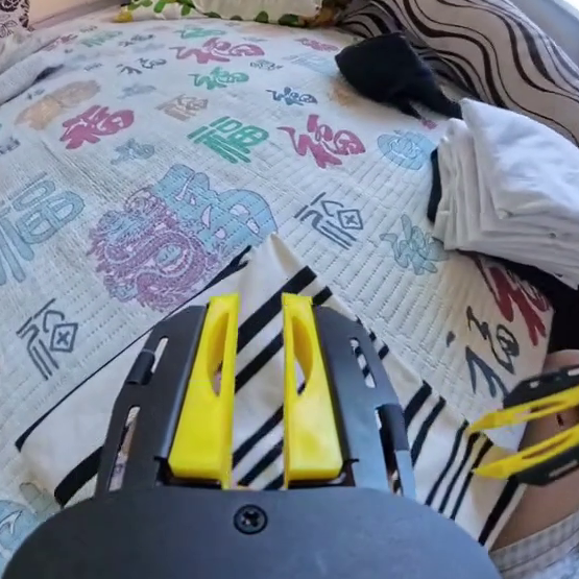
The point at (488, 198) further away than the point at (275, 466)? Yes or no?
Yes.
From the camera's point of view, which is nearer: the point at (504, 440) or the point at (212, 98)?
The point at (504, 440).
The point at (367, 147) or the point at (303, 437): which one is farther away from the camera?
The point at (367, 147).
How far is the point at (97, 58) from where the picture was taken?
Around 0.563 meters.
